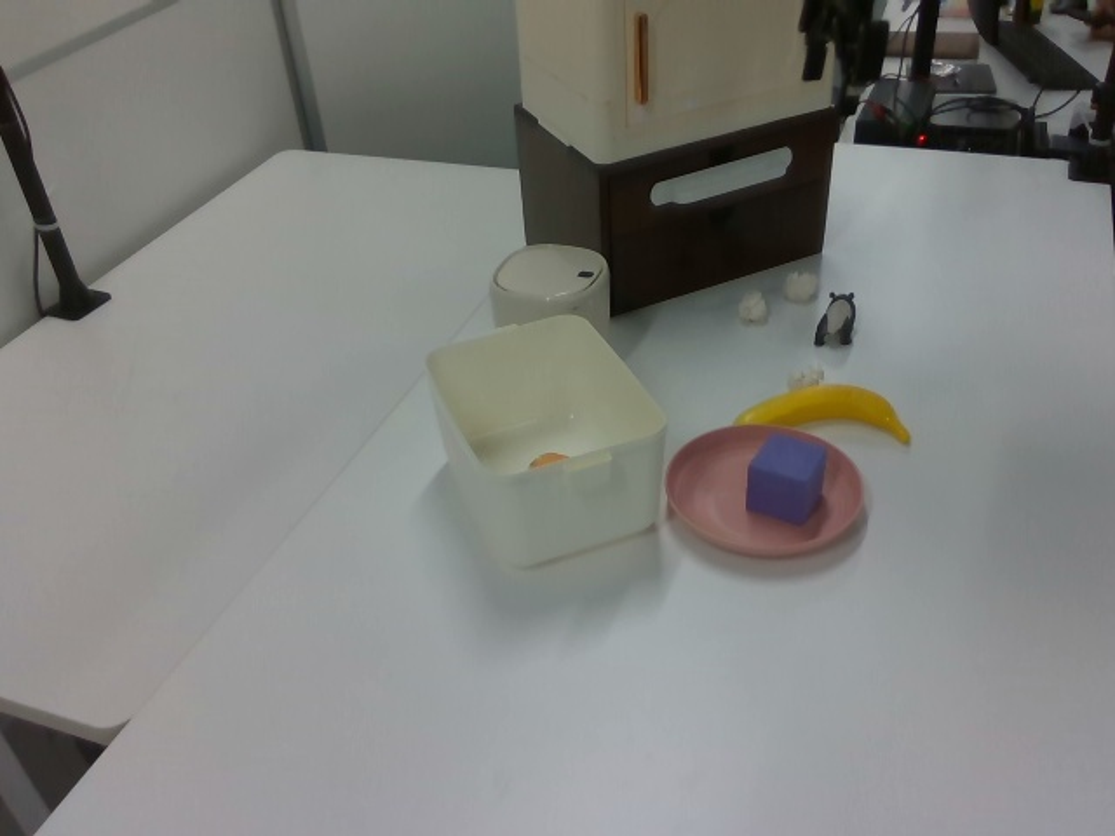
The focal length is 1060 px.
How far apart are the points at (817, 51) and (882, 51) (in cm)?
12.3
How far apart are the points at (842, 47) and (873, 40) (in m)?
0.040
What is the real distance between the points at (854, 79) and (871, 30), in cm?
4.9
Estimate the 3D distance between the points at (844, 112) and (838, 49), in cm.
6.3
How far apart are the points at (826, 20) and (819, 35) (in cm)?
3.3
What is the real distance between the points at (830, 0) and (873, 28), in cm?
8.6
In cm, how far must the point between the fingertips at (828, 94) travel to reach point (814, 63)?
4.6
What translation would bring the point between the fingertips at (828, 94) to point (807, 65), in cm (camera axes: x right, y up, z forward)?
-1.8, 3.8, 1.9
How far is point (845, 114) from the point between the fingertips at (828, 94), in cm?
5.0
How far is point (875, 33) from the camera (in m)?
1.037
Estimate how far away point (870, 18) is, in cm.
105.3
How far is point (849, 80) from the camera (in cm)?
107.9
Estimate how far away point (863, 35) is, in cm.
103.8
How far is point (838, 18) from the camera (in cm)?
107.3
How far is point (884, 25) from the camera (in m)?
1.037
